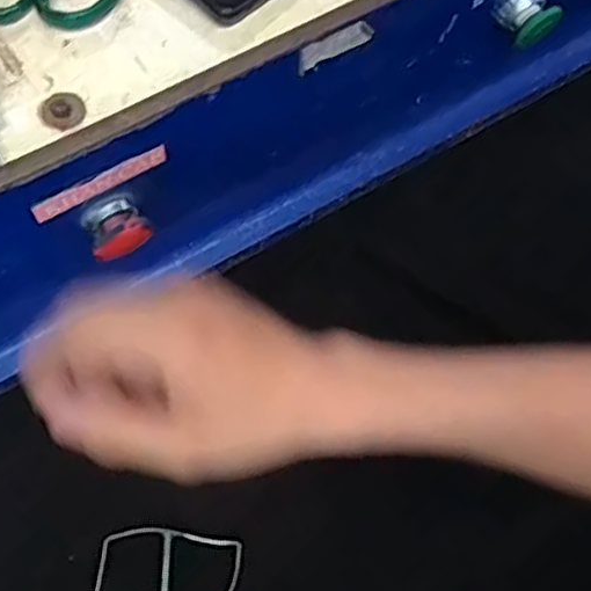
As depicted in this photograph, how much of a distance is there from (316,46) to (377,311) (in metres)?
0.324

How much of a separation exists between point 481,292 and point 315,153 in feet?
0.664

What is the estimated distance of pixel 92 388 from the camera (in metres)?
0.328

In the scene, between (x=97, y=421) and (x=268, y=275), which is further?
(x=268, y=275)

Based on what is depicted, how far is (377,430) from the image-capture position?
37.2 cm

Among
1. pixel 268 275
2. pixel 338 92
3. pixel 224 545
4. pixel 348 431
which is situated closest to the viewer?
pixel 348 431

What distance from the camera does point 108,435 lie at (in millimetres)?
333

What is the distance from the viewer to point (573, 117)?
0.737 meters

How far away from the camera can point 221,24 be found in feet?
1.368

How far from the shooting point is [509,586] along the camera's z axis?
63.2 cm

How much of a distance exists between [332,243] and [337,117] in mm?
182

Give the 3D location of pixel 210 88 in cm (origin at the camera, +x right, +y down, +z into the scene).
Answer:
(-4.6, -11.1, 39.8)

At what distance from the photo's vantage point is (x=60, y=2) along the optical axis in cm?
41.9

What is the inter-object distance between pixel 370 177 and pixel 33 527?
1.242ft

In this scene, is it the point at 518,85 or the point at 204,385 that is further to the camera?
the point at 518,85

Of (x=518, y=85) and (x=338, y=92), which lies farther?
(x=518, y=85)

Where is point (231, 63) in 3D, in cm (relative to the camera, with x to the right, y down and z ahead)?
(-3.4, -12.4, 39.4)

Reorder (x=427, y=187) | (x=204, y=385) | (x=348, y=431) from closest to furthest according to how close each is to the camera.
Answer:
(x=204, y=385)
(x=348, y=431)
(x=427, y=187)

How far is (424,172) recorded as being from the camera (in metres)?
0.646

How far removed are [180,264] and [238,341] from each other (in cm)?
22.4

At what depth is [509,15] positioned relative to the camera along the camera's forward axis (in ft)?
1.732

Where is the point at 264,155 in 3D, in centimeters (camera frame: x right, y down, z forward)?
(-2.1, -9.3, 49.7)

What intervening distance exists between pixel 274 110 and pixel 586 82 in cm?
40.5
